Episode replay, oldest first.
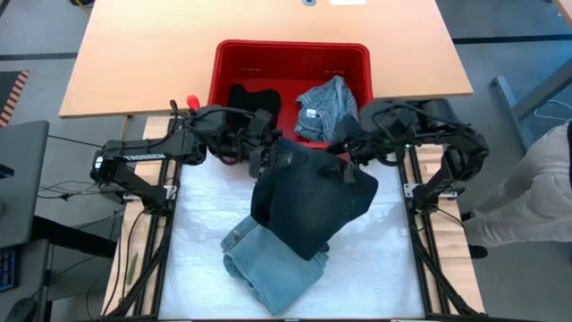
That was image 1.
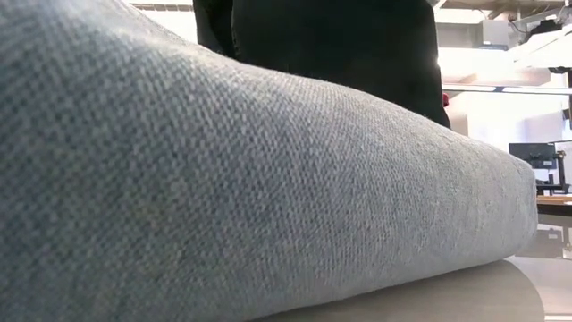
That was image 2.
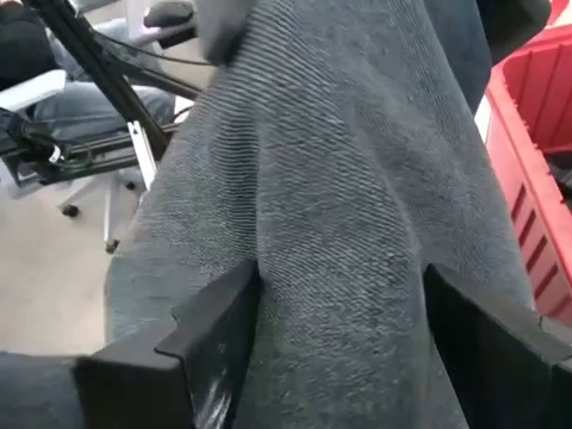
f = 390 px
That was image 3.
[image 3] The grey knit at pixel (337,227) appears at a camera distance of 3.8 inches.
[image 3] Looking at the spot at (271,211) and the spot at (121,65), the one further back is the spot at (121,65).
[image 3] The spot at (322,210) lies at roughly 3.8 inches from the camera.
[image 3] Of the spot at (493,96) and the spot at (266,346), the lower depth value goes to the spot at (266,346).
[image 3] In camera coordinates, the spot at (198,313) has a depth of 2.9 inches.
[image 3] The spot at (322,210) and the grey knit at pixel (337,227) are 0.2 inches apart.
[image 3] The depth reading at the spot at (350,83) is 3.9 inches.
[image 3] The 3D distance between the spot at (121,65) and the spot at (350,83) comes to 24.7 inches.
